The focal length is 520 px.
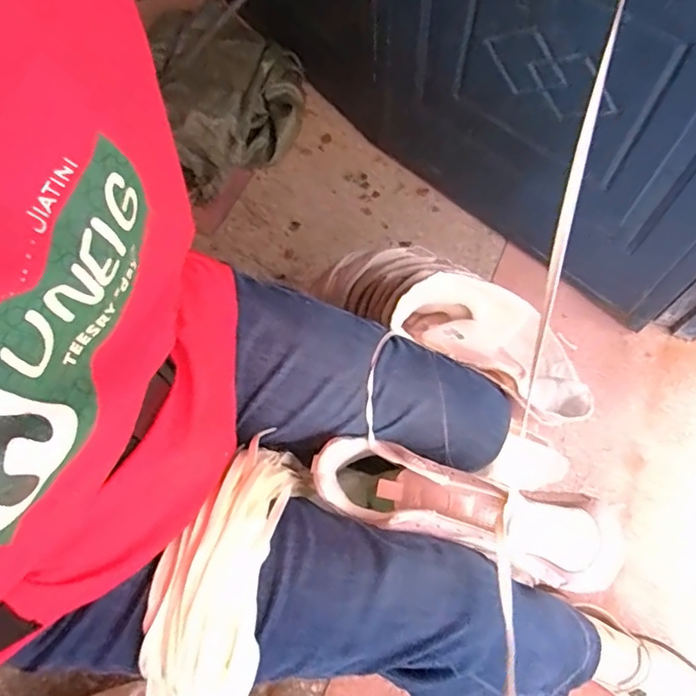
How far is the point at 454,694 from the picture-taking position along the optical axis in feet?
1.56

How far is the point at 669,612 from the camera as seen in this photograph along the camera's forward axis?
2.452ft

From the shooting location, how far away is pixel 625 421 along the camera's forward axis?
876mm

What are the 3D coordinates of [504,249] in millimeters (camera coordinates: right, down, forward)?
(304, -192, 1018)

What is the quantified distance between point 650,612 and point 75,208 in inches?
34.66

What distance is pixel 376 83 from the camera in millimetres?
1012

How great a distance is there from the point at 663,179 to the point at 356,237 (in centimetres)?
52.3

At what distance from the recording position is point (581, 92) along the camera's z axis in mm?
691

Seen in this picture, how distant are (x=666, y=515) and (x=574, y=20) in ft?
2.34

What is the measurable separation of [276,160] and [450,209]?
375 millimetres

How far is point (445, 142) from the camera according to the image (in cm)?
98.2

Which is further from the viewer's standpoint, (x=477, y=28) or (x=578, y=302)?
(x=578, y=302)

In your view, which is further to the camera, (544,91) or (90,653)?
(544,91)

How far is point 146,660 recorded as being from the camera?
1.199 ft

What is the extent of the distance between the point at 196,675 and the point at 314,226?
83.7 cm

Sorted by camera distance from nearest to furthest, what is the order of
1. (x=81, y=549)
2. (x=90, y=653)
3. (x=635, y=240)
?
(x=81, y=549) < (x=90, y=653) < (x=635, y=240)

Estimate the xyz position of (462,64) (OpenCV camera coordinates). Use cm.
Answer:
(17.9, -44.6, 82.4)

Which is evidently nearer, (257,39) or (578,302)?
(578,302)

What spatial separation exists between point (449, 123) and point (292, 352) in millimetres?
670

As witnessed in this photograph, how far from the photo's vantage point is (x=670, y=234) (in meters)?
0.76

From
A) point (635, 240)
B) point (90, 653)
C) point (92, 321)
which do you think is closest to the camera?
point (92, 321)

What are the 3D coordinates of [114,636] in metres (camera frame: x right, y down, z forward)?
(-0.165, 0.203, 0.369)

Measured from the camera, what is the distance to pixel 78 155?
0.19 meters
